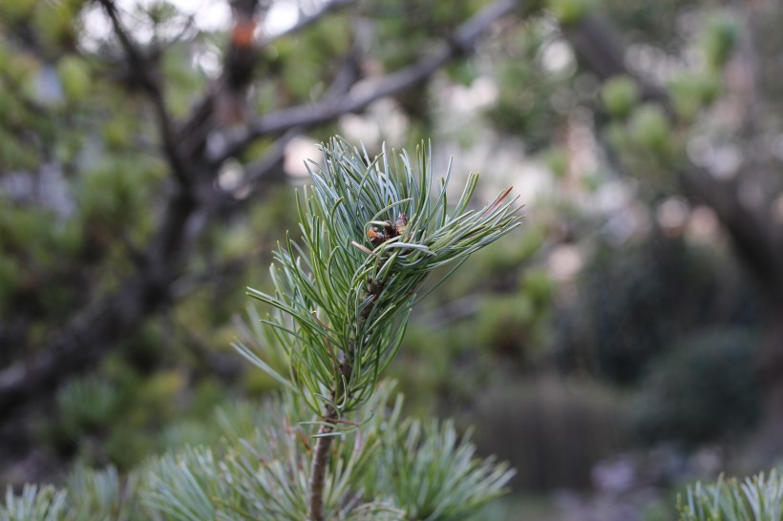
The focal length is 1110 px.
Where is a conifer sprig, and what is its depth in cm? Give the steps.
Pixel: (365, 266)
Opposite edges: (286, 385), (430, 148)
Span in pixels = √((430 - 286)² + (385 - 148)²) = 277 px
Actual span ≈ 9.5 cm
Depth = focal length · actual span / span in pixels = 1110 · 9.5 / 277 = 38.1 cm
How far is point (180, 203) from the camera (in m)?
0.514
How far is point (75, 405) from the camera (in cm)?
48.5
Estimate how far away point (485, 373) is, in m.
0.557
